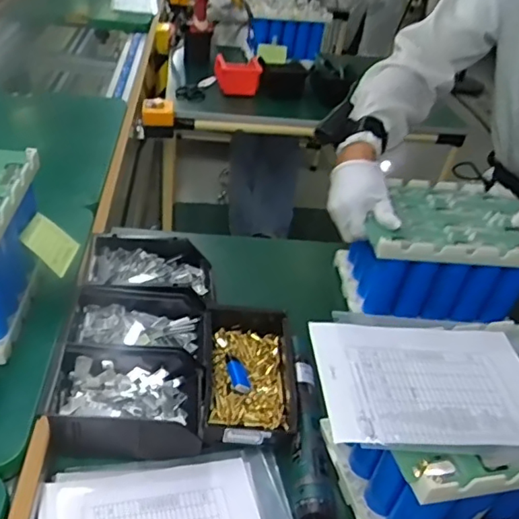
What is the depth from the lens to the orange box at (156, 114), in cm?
126.9
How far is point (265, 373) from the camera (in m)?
0.622
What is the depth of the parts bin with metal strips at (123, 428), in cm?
60.7
